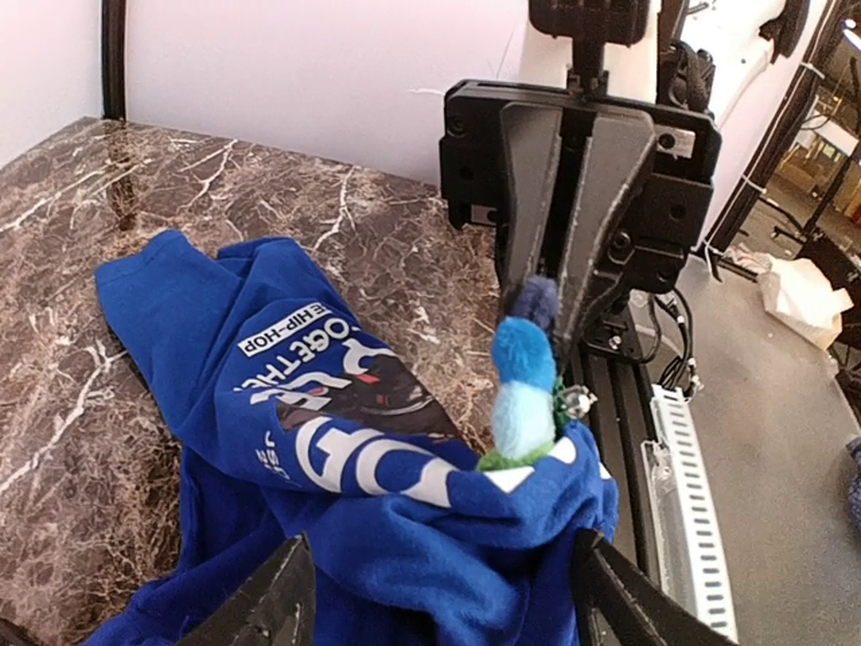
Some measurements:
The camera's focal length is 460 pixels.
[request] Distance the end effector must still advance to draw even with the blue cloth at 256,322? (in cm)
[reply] ~19 centimetres
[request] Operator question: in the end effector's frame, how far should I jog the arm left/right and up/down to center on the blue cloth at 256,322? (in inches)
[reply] 4 inches left, 1 inch down
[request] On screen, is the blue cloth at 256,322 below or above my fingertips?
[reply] above
